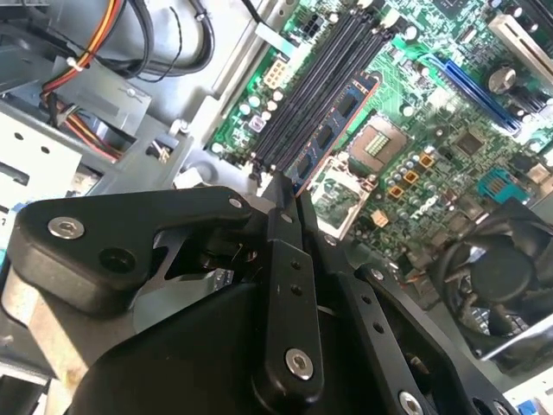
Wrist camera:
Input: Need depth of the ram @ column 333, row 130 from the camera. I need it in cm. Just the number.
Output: 14.1
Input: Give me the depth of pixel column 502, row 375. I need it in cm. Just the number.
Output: 22.8
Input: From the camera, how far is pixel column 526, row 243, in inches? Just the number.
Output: 9.4
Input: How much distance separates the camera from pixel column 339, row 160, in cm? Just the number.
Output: 29.8
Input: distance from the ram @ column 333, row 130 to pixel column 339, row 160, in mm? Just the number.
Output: 160
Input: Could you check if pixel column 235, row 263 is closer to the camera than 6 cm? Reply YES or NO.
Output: NO.
